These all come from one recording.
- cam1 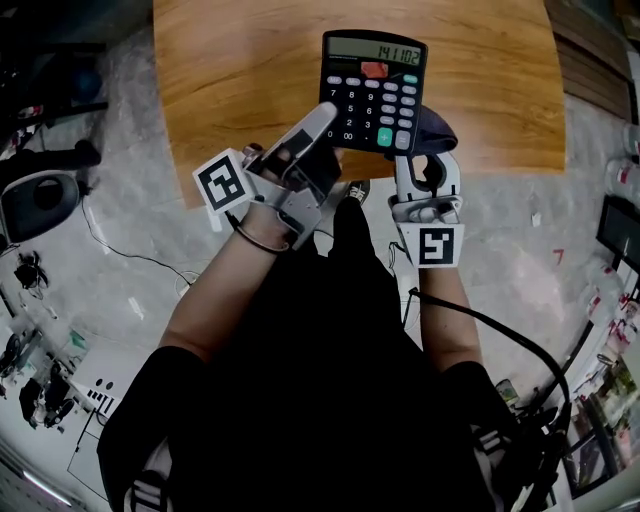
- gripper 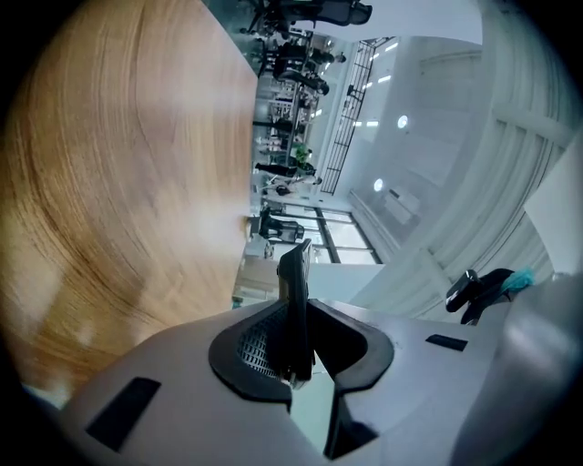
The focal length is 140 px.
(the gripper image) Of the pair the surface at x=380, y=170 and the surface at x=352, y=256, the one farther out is the surface at x=380, y=170.
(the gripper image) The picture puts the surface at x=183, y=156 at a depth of 0.21 meters.
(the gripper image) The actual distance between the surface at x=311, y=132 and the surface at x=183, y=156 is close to 6.85 meters.
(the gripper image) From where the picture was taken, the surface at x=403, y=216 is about 4.27 meters away.
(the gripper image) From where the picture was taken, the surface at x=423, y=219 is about 1.36 meters away.
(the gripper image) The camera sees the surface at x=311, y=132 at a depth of 5.43 meters.
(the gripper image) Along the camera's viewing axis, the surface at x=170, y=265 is 0.21 meters out.
